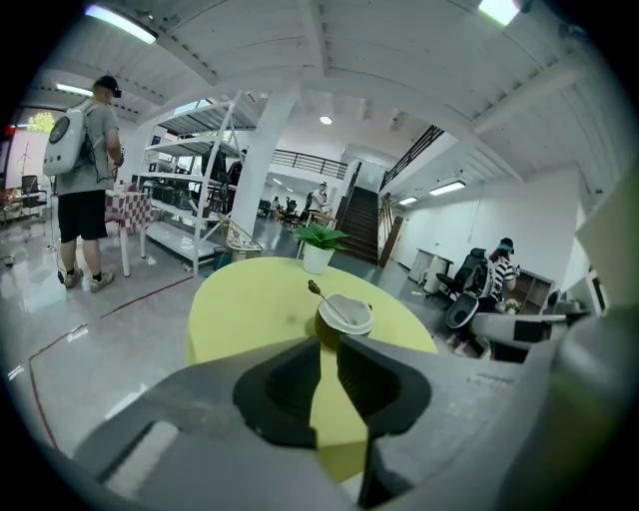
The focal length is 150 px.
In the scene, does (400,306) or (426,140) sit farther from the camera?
(426,140)

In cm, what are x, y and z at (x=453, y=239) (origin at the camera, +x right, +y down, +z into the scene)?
(273.1, -38.7, 252.9)

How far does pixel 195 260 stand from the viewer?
4.356ft

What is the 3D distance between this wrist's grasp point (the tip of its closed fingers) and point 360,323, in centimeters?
16.2

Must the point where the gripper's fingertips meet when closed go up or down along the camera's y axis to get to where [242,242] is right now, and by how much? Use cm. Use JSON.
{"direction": "up", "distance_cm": 21.2}

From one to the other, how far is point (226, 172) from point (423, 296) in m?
3.202

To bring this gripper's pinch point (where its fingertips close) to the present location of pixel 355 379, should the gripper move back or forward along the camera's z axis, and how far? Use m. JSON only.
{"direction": "back", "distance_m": 0.031}

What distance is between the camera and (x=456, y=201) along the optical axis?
2603 mm

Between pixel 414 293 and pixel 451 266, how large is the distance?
1.100 m

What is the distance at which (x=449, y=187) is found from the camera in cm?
226.4

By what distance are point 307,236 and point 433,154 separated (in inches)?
116.83

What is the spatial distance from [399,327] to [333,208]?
323.3 cm

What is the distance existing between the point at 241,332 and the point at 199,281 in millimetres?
1561

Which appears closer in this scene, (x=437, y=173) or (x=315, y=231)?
(x=315, y=231)

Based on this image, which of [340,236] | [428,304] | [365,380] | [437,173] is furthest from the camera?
[437,173]

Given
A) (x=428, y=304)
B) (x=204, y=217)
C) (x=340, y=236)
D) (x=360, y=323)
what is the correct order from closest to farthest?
(x=360, y=323) < (x=340, y=236) < (x=204, y=217) < (x=428, y=304)

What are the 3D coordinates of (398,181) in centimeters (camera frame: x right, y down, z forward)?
(204.3, -203.8, 350.2)

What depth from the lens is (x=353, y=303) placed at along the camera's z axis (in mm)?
260

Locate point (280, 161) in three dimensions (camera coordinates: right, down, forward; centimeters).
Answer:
(-180.9, -419.0, 575.7)

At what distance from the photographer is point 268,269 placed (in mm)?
462

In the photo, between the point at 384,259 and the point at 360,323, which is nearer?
the point at 360,323

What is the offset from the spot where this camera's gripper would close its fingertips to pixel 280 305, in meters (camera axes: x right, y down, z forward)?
(-0.100, 0.053, 0.206)

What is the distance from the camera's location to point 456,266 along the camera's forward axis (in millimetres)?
2273

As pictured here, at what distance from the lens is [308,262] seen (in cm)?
50.7

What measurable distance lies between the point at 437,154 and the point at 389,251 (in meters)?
2.085

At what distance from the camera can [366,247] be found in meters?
3.656

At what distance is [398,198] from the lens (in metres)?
4.391
